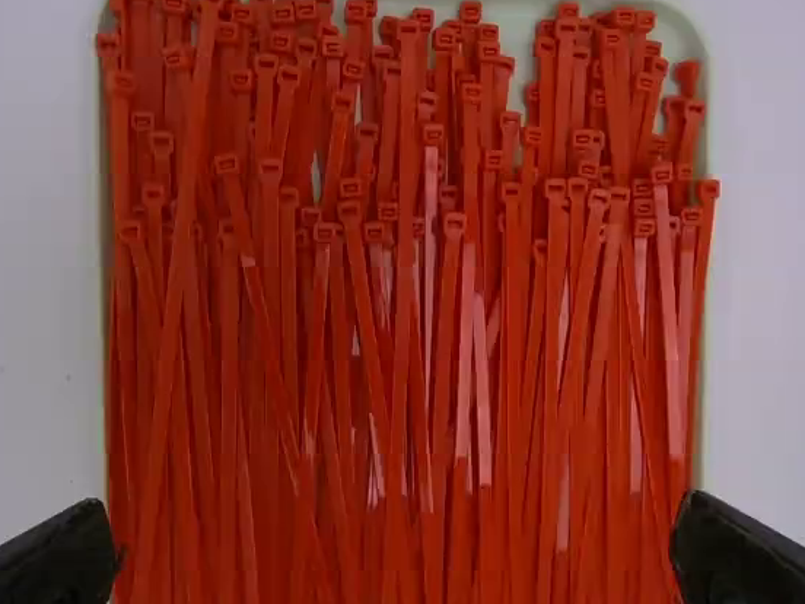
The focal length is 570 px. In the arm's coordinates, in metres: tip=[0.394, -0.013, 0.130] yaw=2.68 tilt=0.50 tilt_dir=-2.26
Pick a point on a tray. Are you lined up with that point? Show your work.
Tray: at (694, 50)
Where the gripper would land: (350, 411)
Gap right in the picture ≈ 0.158 m
Gap up in the picture ≈ 0.161 m
Picture right, in the arm's axes = (cos(yaw), sin(yaw)) = (cos(2.68), sin(2.68)) = (-0.895, 0.445)
Picture up, in the arm's axes = (-sin(yaw), cos(yaw)) = (-0.445, -0.895)
Move = gap right × picture right + gap up × picture up = 0.158 × (-0.895, 0.445) + 0.161 × (-0.445, -0.895) = (-0.213, -0.074) m
Goal = tip + move = (0.394, -0.013) + (-0.213, -0.074) = (0.181, -0.087) m
Distance to move = √((-0.213)² + (-0.074)²) = 0.225 m
Lined up (within 0.02 m)? 0.225 ≥ 0.02, so no
